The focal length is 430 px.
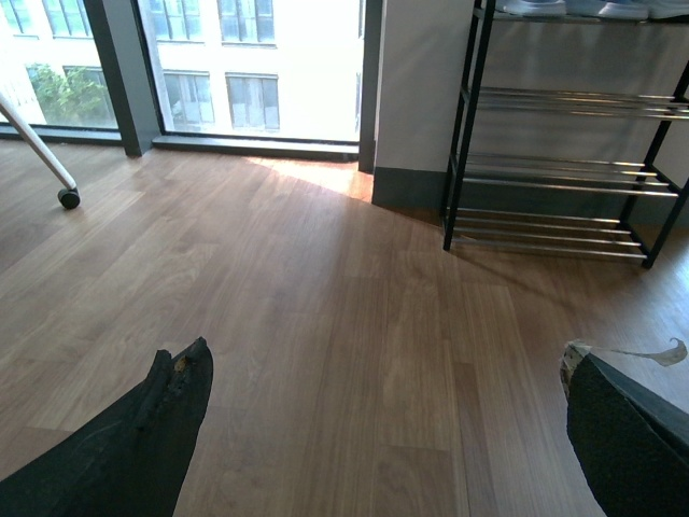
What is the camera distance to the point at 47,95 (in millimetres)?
1734

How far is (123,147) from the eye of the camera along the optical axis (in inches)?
63.03

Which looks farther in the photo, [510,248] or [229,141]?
[229,141]

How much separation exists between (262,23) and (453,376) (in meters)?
1.35

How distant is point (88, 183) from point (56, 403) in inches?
35.53

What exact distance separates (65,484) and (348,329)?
75.8cm

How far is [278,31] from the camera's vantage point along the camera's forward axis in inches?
58.23

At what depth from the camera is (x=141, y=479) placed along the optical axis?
0.07 m

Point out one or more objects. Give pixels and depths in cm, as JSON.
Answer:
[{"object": "caster wheel", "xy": [68, 197], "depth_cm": 122.0}]

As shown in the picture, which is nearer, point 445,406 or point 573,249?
point 445,406

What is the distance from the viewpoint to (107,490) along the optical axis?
64 mm

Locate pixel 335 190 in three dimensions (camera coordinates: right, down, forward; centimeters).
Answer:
(-2.6, -22.9, 132.1)

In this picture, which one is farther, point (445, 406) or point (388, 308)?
point (388, 308)

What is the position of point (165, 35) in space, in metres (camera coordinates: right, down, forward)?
(-0.647, -0.831, 1.542)

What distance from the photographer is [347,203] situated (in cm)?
125.2

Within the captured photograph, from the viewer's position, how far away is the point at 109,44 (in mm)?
1404

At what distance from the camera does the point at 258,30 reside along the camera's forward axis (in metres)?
1.49

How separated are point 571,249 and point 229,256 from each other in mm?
826
